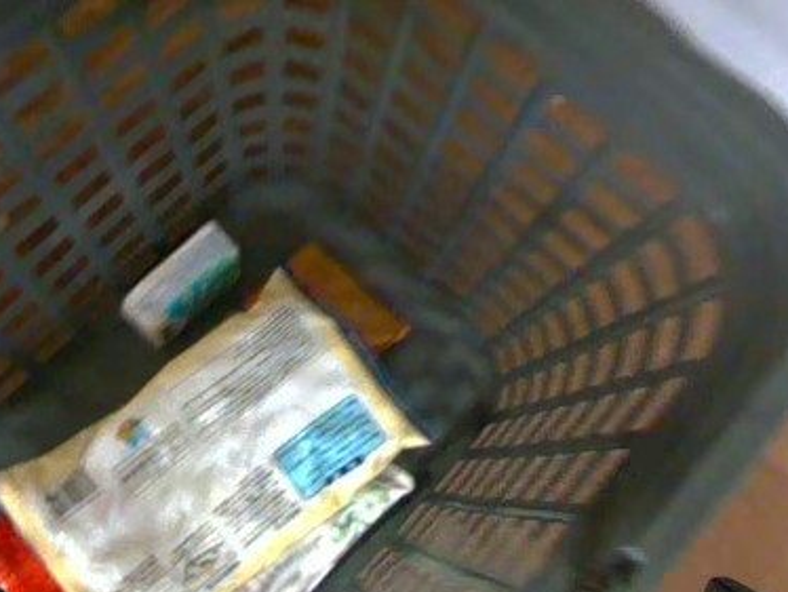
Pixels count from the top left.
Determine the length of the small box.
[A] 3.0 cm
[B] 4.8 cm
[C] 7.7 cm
C

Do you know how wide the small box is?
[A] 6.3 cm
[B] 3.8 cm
B

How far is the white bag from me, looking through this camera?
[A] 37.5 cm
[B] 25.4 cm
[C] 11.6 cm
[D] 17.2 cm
A

